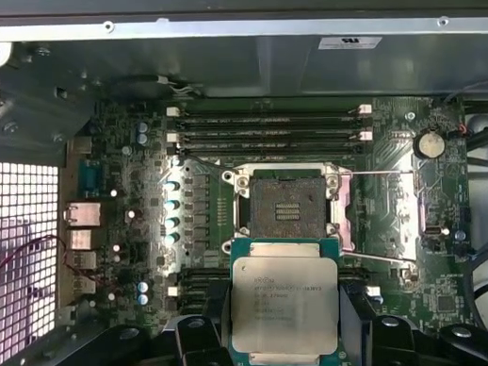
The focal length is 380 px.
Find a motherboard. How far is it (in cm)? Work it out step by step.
Position in the image: (184, 177)
Opposite edges: (65, 215), (469, 214)
Size in the image = sqrt((469 - 65)^2 + (215 - 214)^2) = 404 px
True size ≈ 30.5 cm
Depth = focal length * true size / size in the image = 380 * 30.5 / 404 = 28.7 cm
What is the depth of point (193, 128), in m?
0.299
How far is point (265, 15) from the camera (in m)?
0.154
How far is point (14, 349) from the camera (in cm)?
21.6
